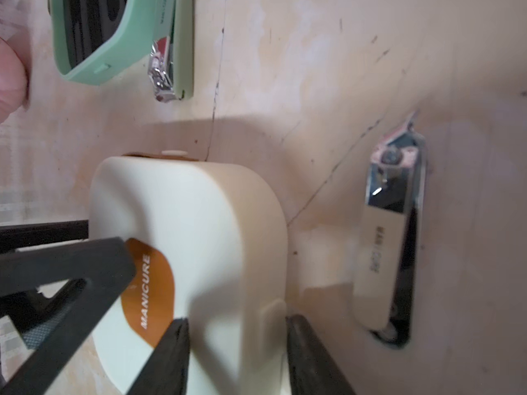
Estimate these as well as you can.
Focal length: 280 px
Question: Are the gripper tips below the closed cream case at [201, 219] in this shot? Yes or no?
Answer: yes

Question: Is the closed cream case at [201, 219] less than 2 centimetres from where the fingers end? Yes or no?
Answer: no

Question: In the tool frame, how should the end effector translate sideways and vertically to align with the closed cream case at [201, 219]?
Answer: left: 1.1 centimetres, up: 3.8 centimetres

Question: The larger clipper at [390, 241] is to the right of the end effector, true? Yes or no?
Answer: yes

